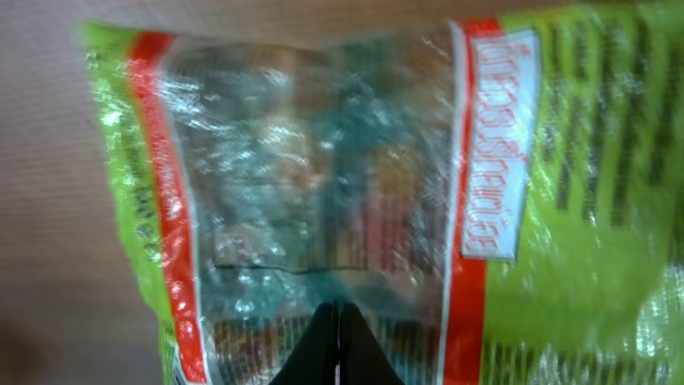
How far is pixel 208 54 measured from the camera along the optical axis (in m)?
0.090

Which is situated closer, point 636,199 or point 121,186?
point 636,199

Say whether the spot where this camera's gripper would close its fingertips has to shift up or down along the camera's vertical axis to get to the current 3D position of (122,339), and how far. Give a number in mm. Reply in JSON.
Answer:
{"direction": "down", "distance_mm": 20}

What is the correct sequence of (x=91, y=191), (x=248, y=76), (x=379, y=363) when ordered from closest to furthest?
(x=379, y=363), (x=248, y=76), (x=91, y=191)

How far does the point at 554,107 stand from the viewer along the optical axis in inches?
2.89

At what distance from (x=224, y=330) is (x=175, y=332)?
15 mm

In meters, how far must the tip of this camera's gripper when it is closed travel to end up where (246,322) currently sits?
0.026

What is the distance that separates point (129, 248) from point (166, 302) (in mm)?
22

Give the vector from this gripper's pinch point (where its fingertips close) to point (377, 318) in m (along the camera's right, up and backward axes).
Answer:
(0.010, 0.002, 0.006)

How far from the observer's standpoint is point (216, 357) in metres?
0.099

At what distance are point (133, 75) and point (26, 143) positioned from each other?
0.172 feet

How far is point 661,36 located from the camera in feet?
0.230

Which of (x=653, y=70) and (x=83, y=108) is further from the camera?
(x=83, y=108)

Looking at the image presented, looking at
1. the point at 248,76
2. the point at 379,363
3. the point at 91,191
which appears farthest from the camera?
the point at 91,191

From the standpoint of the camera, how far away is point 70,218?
0.116 m

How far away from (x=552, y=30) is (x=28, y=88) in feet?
0.471

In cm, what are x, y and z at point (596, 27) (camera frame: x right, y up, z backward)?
(5.4, 3.4, -7.1)

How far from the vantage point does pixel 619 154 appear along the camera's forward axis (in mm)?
74

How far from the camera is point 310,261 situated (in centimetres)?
9.1

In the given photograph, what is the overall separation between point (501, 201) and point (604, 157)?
0.076 ft

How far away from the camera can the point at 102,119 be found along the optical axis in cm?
10.2

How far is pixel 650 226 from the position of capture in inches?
2.99

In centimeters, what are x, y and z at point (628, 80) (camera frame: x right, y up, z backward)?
(6.0, 2.3, -7.1)

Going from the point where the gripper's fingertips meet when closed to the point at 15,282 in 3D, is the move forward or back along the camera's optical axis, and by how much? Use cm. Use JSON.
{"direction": "forward", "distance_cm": 3.2}

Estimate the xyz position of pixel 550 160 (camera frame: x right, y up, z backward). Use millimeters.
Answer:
(46, 7, -75)

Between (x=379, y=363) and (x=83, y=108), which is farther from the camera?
(x=83, y=108)

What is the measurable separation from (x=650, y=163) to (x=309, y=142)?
76mm
